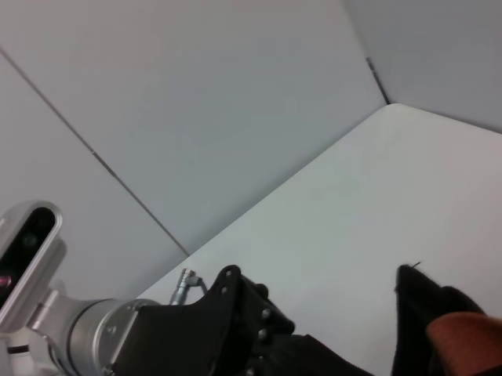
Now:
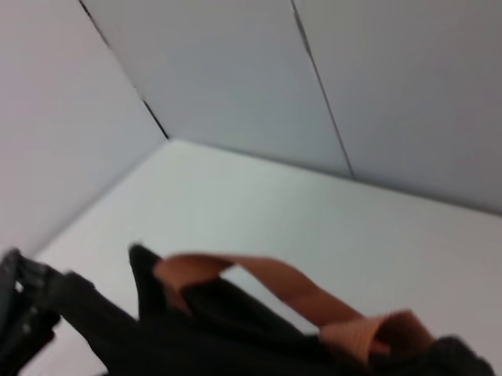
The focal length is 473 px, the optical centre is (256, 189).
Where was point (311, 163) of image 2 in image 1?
out of view
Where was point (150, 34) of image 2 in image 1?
out of view
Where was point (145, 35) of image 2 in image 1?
out of view
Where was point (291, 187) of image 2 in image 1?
out of view
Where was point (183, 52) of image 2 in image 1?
out of view
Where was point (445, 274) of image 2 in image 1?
out of view
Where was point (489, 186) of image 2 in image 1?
out of view
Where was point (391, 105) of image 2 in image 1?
out of view
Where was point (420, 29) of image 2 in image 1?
out of view
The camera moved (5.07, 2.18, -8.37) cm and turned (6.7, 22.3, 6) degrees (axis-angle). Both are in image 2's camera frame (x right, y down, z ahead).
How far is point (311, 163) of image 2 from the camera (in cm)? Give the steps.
In image 1: out of view, so can't triangulate
Depth by eye ≈ 63.1 cm
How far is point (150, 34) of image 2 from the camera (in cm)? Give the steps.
In image 1: out of view, so can't triangulate
Depth by eye ≈ 66.4 cm
